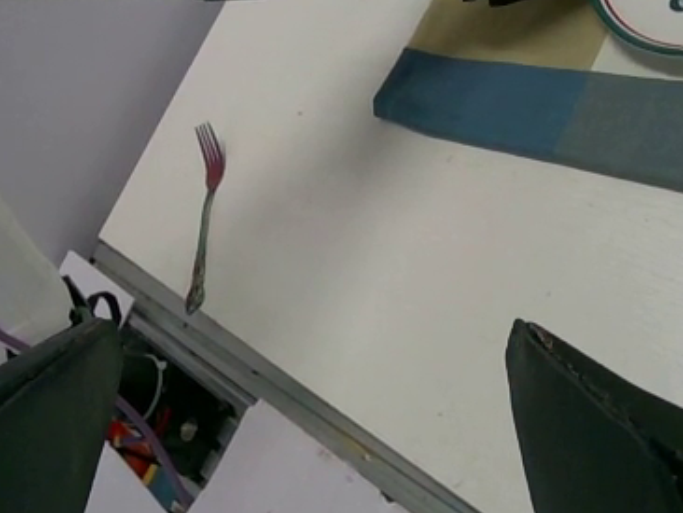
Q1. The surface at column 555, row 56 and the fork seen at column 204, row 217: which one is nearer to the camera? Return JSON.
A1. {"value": "surface at column 555, row 56"}

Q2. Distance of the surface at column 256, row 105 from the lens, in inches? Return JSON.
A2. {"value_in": 30}

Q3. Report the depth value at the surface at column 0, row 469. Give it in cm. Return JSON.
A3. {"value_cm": 10}

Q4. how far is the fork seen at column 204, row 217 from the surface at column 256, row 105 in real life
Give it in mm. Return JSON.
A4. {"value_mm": 127}

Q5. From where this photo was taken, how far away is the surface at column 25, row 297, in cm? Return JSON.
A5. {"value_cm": 51}

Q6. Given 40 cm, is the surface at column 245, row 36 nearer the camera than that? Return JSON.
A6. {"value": false}

